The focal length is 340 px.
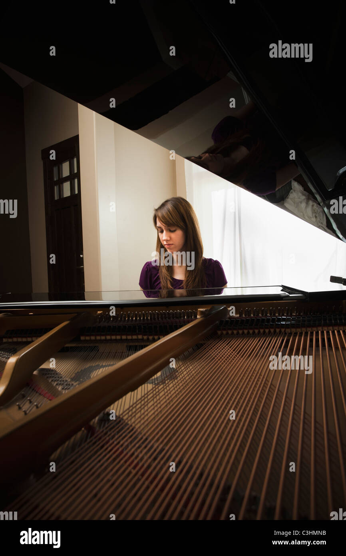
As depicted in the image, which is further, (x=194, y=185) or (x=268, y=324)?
(x=194, y=185)

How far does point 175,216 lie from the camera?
8.55 feet

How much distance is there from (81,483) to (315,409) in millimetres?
525

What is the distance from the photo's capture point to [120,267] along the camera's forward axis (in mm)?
4844

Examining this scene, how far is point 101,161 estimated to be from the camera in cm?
446

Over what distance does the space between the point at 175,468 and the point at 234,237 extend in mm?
4348

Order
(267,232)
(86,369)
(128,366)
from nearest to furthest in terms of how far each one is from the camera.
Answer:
(128,366) → (86,369) → (267,232)

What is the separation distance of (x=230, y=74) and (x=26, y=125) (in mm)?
5734

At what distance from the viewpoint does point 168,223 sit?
262 centimetres

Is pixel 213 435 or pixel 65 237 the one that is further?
pixel 65 237

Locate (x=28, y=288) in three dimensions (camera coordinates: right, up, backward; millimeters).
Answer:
(-2440, -179, -5711)

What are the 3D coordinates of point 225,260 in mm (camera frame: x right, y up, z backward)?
(750, 256, -4852)

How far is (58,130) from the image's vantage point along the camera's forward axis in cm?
518

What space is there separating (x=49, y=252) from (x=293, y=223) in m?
3.74

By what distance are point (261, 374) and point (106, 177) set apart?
410 cm

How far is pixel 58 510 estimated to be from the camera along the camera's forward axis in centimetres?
52

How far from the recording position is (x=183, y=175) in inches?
207

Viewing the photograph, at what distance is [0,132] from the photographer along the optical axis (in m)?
5.32

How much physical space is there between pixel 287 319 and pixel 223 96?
2.84 feet

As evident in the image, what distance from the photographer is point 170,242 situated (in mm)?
2613

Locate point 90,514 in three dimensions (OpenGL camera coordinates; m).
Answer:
(-0.13, -0.36, -0.51)

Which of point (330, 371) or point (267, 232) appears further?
point (267, 232)

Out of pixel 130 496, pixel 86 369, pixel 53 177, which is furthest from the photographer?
pixel 53 177
